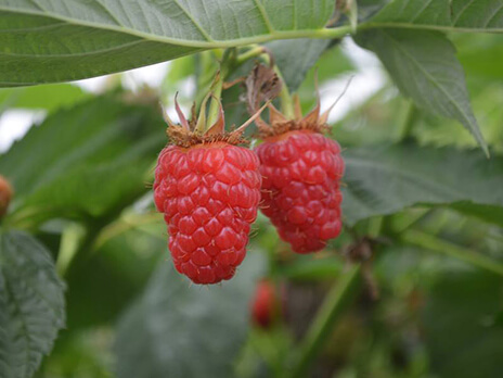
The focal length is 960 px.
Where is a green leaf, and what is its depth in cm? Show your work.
Location: (425, 72)
Edge pixels: (376, 29), (487, 150)
Size in the image = sqrt((487 - 376)^2 + (150 - 29)^2) = 164 px
True size: about 3.4 cm
Depth = focal length * true size / size in the image = 960 * 3.4 / 164 = 19.9 cm
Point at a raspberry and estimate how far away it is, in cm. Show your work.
Location: (296, 169)
Edge pixels: (270, 67), (318, 250)
Size in the image = sqrt((318 - 270)^2 + (250 - 67)^2) = 189 px
True size: about 3.8 cm
Depth = focal length * true size / size in the image = 960 * 3.8 / 189 = 19.3 cm
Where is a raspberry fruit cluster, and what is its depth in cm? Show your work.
Location: (247, 180)
Edge pixels: (169, 226), (334, 141)
Size in the image = sqrt((334 - 169)^2 + (226 - 141)^2) = 186 px
True size: about 3.6 cm
Depth = focal length * true size / size in the image = 960 * 3.6 / 186 = 18.6 cm
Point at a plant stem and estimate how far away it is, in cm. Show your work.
Location: (276, 70)
Edge pixels: (253, 48), (294, 116)
Size in the image = sqrt((294 - 253)^2 + (116 - 48)^2) = 79 px
True size: about 1.7 cm
Depth = focal length * true size / size in the image = 960 * 1.7 / 79 = 20.7 cm
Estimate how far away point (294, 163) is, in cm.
19.5
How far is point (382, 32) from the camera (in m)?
0.199
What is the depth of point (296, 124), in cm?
20.1
